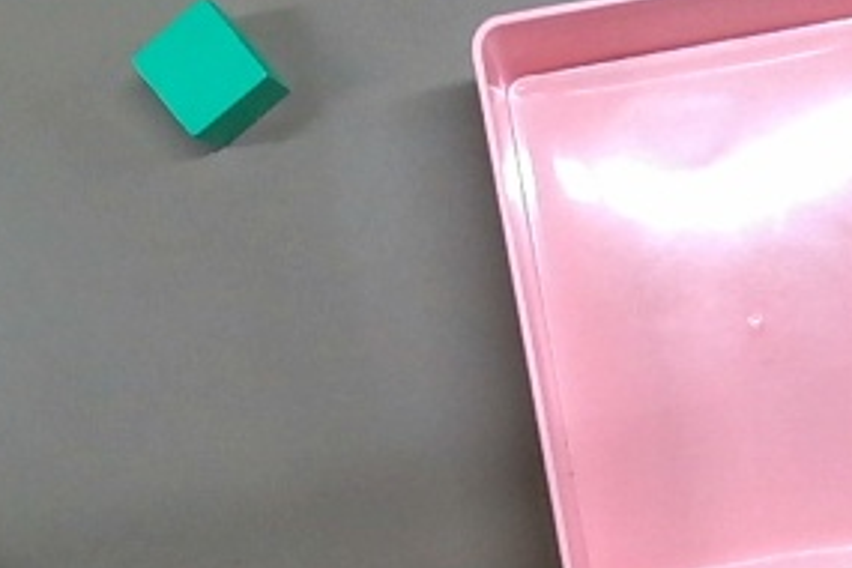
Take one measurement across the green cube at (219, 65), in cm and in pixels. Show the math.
Actual span ≈ 5.0 cm
Edge pixels: (170, 108), (248, 42)
Span in pixels = √((248 - 170)² + (108 - 42)²) = 102 px
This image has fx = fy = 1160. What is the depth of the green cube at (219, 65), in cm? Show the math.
Depth = focal length × actual span / span in pixels = 1160 × 5.0 / 102 = 56.9 cm
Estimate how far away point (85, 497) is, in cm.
64.1
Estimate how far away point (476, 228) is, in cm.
61.6
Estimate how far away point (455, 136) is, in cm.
61.0
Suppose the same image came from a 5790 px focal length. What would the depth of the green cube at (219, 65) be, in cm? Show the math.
Depth = focal length × actual span / span in pixels = 5790 × 5.0 / 102 = 283.8 cm
